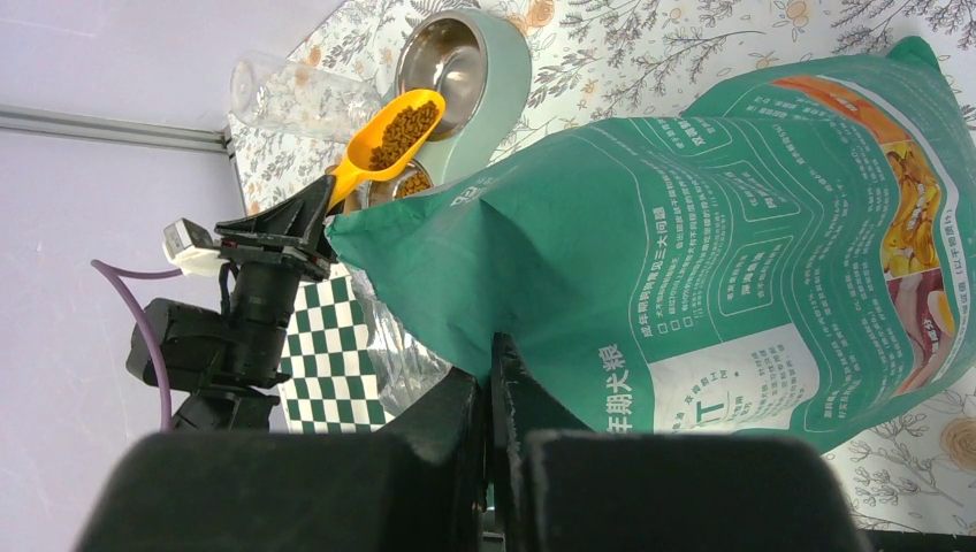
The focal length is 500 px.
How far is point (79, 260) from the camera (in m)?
0.76
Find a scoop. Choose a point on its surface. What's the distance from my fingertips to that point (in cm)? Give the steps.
Where the fingertips would meet: pixel (490, 343), depth ≈ 14.9 cm
Scoop: pixel (350, 173), depth ≈ 50.3 cm
Ahead = object depth − fingertip depth = 50.3 − 14.9 = 35.4 cm
Right of the fingertips ≈ -14.3 cm
Down from the fingertips ≈ -12.8 cm
Distance = √(ahead² + right² + down²) = √(35.4² + (-14.3)² + (-12.8)²) = 40.3 cm
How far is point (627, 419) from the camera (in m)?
0.16
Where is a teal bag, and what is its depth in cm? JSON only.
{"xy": [713, 259], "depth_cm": 16.4}
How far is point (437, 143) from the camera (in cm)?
53.5
